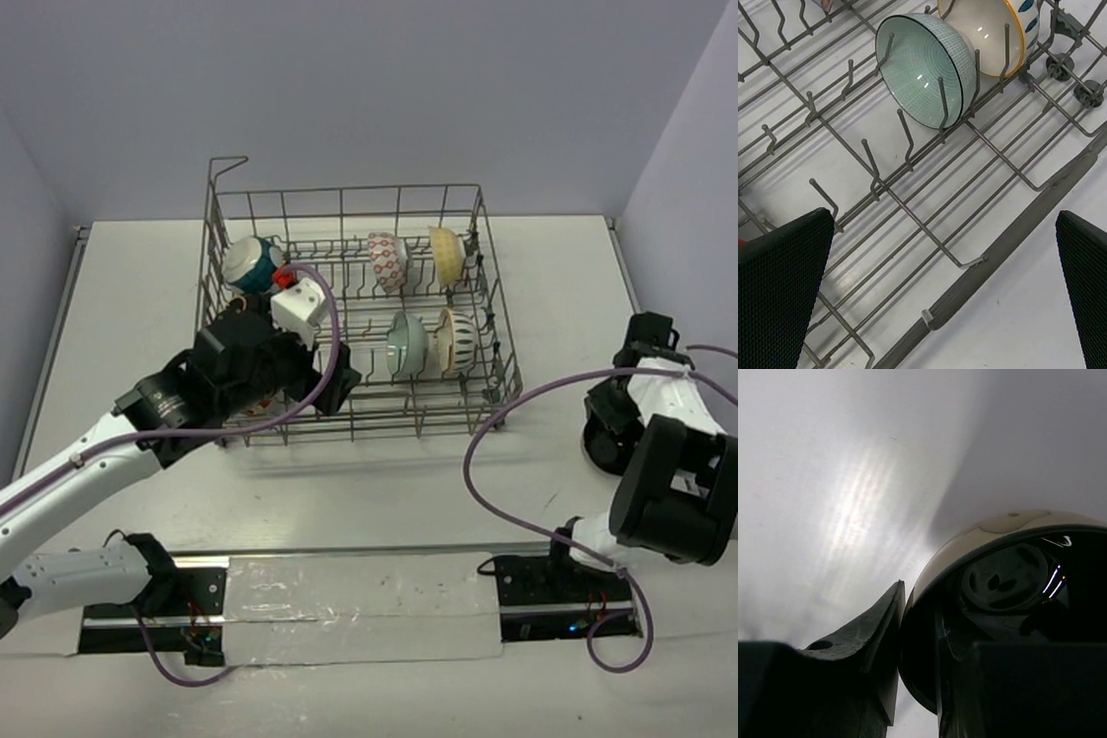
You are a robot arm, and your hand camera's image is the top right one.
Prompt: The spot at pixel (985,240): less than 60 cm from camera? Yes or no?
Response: Yes

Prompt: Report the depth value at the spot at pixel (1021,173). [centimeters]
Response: 41.0 cm

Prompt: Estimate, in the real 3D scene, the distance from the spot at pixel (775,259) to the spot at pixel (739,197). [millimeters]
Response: 314 mm

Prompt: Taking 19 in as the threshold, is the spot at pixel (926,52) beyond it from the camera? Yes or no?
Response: No

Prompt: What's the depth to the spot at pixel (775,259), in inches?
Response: 4.2 in

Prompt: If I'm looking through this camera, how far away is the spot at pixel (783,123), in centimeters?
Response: 40.8 cm

